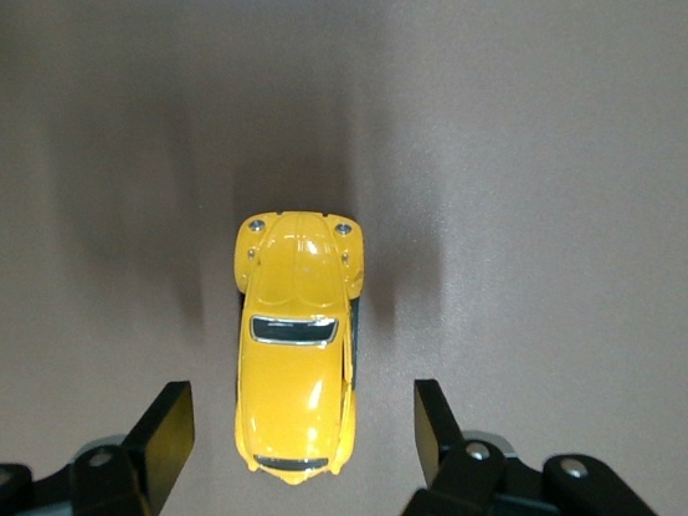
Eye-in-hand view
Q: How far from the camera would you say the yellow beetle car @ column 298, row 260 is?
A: 15.0 cm
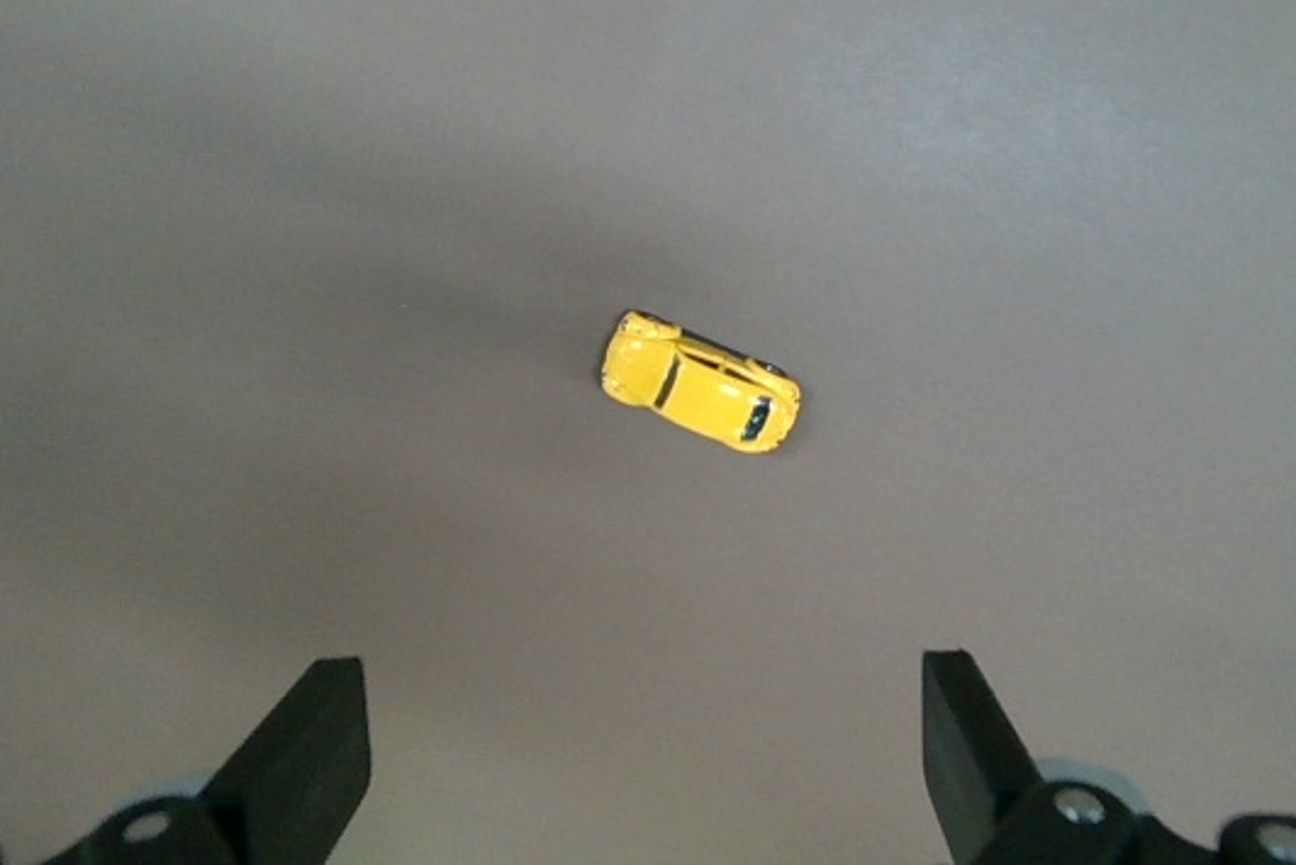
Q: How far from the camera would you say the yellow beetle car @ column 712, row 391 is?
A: 47.5 cm
